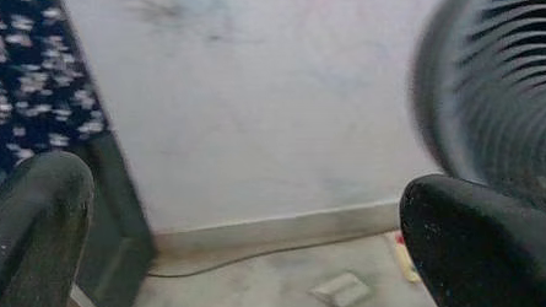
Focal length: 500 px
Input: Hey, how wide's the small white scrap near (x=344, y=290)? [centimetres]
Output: around 10.7 cm
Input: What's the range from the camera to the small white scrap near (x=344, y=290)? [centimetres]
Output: around 118.4 cm
